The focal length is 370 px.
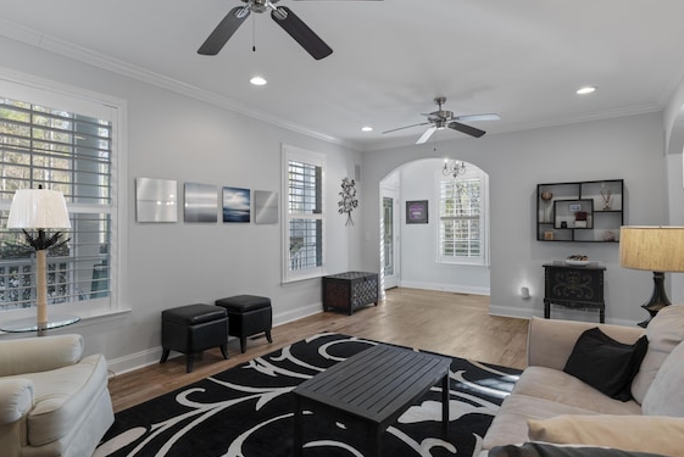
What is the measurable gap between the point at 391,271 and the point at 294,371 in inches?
193

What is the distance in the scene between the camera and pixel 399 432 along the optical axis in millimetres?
2423

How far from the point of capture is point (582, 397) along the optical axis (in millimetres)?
1971

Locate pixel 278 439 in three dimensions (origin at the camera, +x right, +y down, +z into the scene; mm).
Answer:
(-401, 1324, 2332)

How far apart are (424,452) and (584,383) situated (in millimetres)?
976

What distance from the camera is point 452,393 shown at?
3.01 m

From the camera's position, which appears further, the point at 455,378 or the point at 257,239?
the point at 257,239

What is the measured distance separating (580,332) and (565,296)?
9.47 ft

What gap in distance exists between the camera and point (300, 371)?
11.3 feet

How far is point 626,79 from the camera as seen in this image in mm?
3918

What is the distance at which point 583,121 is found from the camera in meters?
5.16

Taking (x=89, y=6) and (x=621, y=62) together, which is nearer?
(x=89, y=6)

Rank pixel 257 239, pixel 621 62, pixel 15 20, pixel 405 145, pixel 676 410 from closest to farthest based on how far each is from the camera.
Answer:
1. pixel 676 410
2. pixel 15 20
3. pixel 621 62
4. pixel 257 239
5. pixel 405 145

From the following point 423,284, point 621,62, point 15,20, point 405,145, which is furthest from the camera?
point 423,284

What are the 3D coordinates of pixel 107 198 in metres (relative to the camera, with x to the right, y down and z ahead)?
(-2.11, -0.27, 3.26)

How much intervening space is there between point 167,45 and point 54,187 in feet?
4.86

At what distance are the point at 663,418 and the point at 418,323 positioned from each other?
4.23 meters

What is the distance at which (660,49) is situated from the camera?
3235mm

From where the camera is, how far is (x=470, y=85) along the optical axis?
13.1 ft

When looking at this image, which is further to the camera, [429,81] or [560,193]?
[560,193]

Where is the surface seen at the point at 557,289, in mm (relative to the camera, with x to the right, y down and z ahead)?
(2801, 793, 4975)

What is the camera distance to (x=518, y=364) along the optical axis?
145 inches

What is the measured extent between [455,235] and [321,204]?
3245 millimetres
